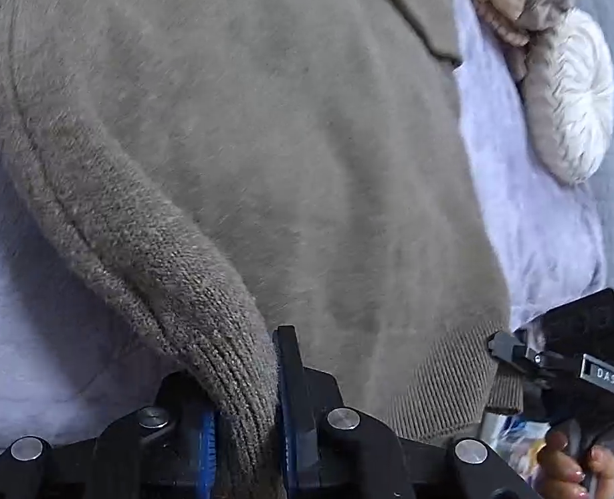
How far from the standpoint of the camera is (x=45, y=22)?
94 mm

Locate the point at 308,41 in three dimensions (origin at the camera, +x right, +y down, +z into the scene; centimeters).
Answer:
(0.4, -11.3, 20.6)

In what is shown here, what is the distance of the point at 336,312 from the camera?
7.61 inches

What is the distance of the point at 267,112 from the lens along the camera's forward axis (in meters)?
0.175

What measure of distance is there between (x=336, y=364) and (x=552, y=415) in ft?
0.599

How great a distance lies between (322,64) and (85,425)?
206 millimetres

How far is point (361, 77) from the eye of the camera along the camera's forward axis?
0.239 meters

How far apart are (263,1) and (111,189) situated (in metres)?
0.149

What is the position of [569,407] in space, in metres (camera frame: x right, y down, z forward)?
(0.185, 0.108, 0.229)

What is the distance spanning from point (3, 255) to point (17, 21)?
0.230 ft

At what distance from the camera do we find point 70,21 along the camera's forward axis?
10.3 centimetres

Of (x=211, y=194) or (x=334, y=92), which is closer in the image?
(x=211, y=194)

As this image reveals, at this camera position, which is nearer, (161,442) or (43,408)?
(161,442)

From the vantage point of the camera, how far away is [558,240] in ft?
2.375

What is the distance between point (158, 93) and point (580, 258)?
933 millimetres

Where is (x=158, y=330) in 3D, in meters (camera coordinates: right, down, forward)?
(-0.033, 0.019, 0.089)

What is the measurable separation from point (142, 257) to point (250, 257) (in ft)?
0.231

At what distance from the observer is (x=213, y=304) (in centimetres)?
9.0

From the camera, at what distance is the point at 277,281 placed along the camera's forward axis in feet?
0.541

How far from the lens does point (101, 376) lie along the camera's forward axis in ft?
0.382

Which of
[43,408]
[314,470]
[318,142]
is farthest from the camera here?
[318,142]

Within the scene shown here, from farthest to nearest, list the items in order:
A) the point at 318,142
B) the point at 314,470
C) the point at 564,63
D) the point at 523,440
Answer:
the point at 523,440
the point at 564,63
the point at 318,142
the point at 314,470

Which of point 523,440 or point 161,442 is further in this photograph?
point 523,440
